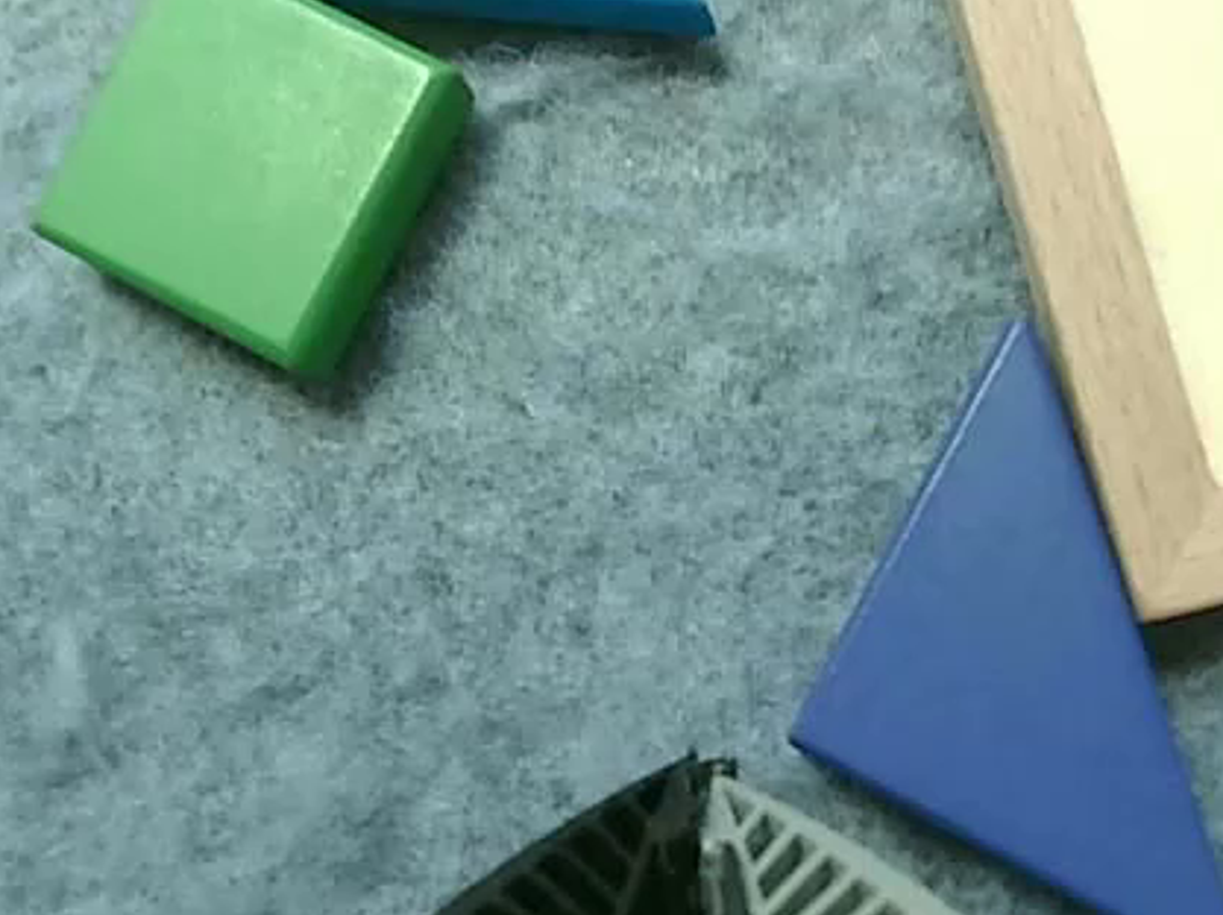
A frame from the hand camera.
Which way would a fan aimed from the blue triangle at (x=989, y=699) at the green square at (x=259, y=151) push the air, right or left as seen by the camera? left
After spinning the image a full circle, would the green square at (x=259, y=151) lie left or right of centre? left
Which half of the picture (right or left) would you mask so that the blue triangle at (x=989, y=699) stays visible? left
